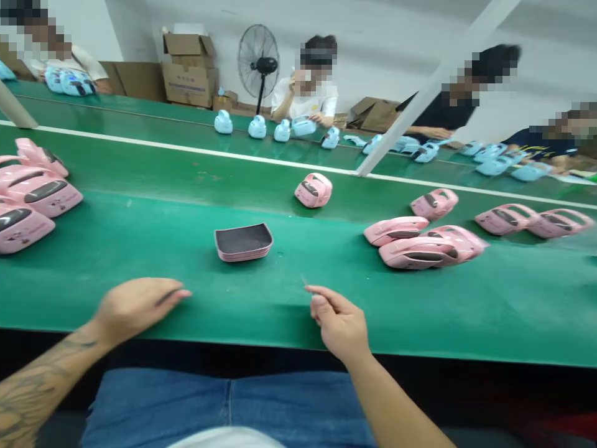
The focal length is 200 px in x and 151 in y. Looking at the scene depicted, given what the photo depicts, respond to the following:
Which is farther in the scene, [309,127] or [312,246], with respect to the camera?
[309,127]

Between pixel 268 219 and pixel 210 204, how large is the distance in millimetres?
169

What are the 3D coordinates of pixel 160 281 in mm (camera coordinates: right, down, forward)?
(-208, 115, 261)

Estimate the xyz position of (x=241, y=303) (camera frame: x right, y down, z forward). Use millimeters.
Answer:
(-103, 190, 337)

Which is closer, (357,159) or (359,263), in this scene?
(359,263)

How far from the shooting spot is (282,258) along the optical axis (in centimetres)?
44.6

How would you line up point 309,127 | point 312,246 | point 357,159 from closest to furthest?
point 312,246 → point 309,127 → point 357,159

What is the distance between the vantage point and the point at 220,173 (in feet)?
2.131

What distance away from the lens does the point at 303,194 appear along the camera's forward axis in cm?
60.5

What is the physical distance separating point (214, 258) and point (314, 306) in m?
0.226

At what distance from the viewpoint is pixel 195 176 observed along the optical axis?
60.1 centimetres

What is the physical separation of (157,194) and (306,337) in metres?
0.553

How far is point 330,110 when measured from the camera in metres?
1.199

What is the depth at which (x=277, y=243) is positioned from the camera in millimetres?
472

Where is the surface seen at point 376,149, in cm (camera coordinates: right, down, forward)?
(28.1, -36.7, 80.4)

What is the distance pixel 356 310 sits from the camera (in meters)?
0.316

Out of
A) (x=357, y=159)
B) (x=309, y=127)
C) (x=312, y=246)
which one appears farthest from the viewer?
(x=357, y=159)

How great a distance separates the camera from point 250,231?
0.371m

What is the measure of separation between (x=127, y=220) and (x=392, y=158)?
4.622ft

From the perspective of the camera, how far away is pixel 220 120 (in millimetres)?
862

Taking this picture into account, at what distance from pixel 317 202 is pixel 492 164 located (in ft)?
4.424

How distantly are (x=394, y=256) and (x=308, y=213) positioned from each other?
0.275m

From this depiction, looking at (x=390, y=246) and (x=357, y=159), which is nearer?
(x=390, y=246)
